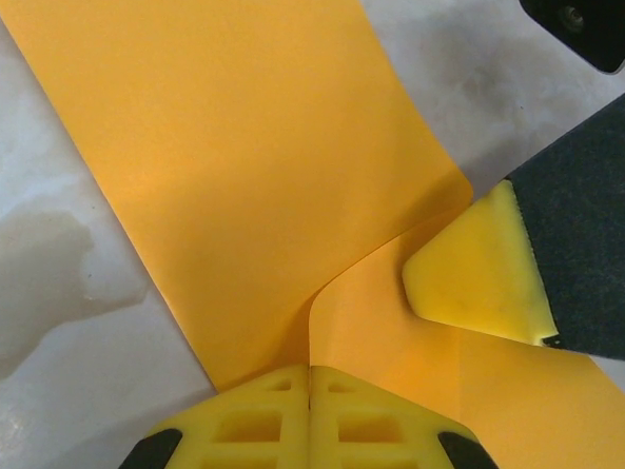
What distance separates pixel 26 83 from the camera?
88 mm

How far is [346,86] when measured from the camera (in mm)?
127

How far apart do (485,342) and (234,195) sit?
0.09m

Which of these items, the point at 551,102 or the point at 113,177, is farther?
the point at 551,102

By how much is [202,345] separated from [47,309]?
0.102 feet

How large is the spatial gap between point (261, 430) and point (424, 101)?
114 mm

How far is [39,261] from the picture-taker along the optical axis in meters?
0.08

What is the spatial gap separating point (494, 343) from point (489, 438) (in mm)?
27

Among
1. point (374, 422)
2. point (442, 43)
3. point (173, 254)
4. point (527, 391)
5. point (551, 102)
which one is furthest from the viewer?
point (551, 102)

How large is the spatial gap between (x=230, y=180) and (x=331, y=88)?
0.05 metres

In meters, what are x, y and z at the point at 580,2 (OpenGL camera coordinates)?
(0.078, 0.068, -0.122)

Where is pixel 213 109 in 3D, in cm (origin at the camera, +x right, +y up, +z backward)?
(-2.5, 3.2, -10.6)

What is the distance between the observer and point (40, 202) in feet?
0.27

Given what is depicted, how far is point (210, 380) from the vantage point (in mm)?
89

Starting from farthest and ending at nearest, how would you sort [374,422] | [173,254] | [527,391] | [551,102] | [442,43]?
[551,102] > [442,43] > [527,391] > [173,254] > [374,422]

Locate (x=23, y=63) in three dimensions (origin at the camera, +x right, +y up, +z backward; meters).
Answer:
(-0.063, 0.037, -0.089)

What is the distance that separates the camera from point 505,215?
8.5 centimetres

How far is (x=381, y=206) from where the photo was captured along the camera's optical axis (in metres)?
0.12

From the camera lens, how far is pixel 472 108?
0.15 meters

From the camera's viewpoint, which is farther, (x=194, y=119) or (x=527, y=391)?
(x=527, y=391)

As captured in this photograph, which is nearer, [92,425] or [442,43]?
[92,425]

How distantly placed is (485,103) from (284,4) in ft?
0.27

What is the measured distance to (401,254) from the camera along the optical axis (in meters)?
0.12
